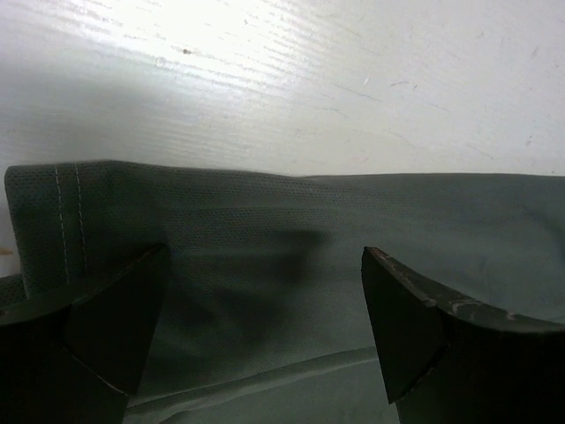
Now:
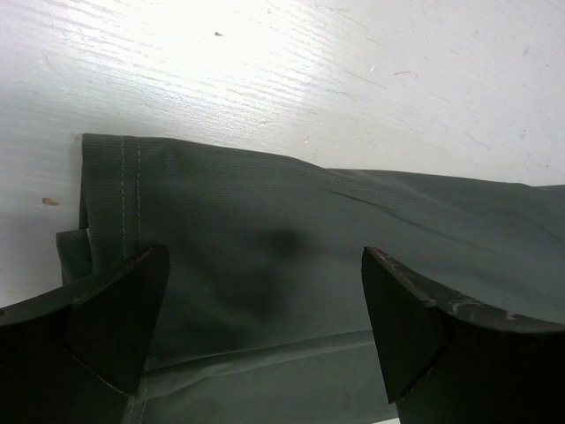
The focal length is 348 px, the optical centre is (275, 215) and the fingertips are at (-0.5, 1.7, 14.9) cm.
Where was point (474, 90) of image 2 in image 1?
[478, 97]
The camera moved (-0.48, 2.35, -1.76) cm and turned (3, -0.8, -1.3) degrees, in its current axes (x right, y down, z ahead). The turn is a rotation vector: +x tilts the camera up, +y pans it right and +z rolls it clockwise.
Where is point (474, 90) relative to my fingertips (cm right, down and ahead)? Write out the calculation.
Match in image 1: (478, 97)
Lens distortion: small
Corrected for the turn = (478, 97) rotated by (-3, 0.8, 1.3) degrees = (484, 121)
Parallax in y = 121 - 90 = 31 px
Pixels from centre = 121 - 215 = -94 px
Depth = (focal length * move down - pixels from centre * move ahead) / parallax = (348 * 2.35 - (-94) * (-1.76)) / 31 = (817.8 - 165.44) / 31 = 652.36 / 31 = 21.0 cm
Right of the camera ~ 12.1 cm
Down from the camera ~ -7.7 cm
Offset = (right, down, depth) - fingertips = (12.1, -7.7, 21.0) - (-0.5, 1.7, 14.9) = (12.6, -9.4, 6.1) cm
If I closed now, would that point be between the fingertips? no
